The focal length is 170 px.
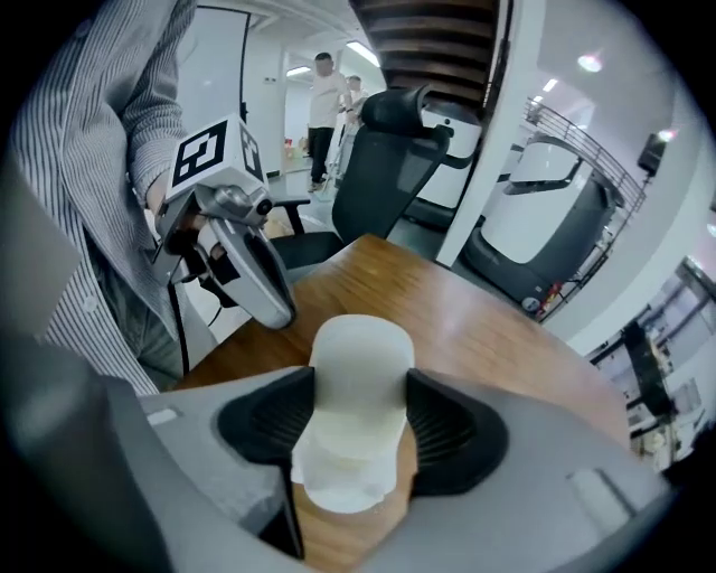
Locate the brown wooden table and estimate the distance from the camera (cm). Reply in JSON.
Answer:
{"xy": [482, 325], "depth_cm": 23.7}

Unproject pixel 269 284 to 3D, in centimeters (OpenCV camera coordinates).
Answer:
(-7.3, 0.0, 12.7)

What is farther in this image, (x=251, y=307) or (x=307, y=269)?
(x=307, y=269)

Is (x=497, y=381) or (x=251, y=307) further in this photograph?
(x=497, y=381)

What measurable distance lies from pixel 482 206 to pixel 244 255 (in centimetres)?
95.6

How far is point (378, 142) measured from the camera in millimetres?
518

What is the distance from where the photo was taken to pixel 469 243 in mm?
1090

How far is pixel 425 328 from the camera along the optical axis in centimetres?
22.3

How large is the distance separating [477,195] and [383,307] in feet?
2.68

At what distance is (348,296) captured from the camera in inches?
9.69

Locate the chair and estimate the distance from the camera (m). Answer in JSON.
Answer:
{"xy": [391, 156], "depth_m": 0.491}

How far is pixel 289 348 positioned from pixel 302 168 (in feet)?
11.50

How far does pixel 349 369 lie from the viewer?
3.87 inches

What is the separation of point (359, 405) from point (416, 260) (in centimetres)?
29.3

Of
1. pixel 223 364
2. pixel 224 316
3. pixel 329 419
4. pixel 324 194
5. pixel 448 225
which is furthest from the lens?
pixel 324 194

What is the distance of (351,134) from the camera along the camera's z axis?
139.2 cm

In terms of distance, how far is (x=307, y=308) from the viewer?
222 millimetres

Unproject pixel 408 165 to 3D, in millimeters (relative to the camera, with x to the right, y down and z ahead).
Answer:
(154, -370, 446)

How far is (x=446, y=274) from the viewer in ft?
1.03
